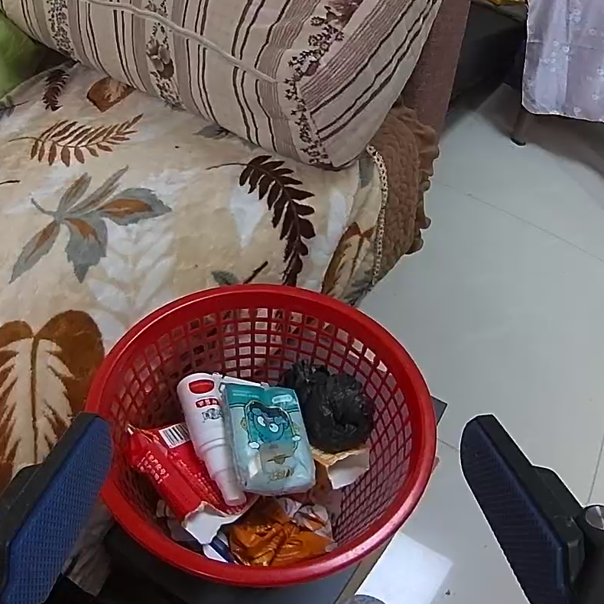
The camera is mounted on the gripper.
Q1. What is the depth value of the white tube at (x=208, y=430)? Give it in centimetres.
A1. 30.1 centimetres or so.

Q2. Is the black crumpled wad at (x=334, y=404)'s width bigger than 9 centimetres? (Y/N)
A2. N

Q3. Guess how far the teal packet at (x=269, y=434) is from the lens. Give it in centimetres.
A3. Estimated at 29.6 centimetres.

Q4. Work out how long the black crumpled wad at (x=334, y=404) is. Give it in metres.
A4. My estimate is 0.075 metres.

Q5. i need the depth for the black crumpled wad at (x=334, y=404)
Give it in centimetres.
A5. It's 31.7 centimetres away.

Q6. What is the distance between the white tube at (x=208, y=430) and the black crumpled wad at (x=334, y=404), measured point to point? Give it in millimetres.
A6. I get 88 millimetres.

